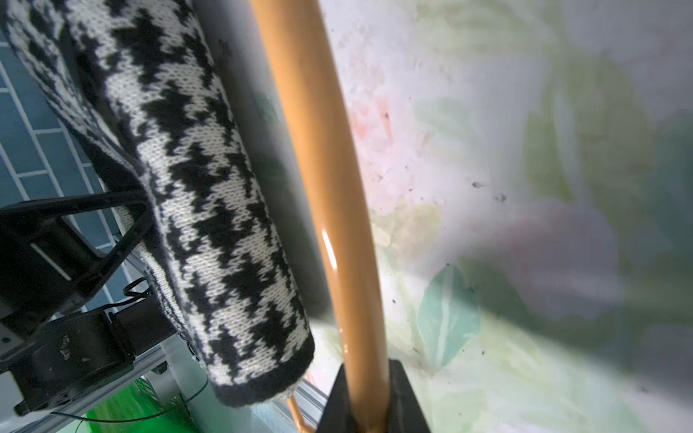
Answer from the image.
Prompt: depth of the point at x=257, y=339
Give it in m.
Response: 0.13

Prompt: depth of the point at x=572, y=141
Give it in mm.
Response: 70

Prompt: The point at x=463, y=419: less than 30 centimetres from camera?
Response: Yes.

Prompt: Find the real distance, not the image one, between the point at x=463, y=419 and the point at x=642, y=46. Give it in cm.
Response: 15

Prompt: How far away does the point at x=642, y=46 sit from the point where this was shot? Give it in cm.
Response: 6

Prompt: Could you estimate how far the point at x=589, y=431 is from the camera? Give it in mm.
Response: 90

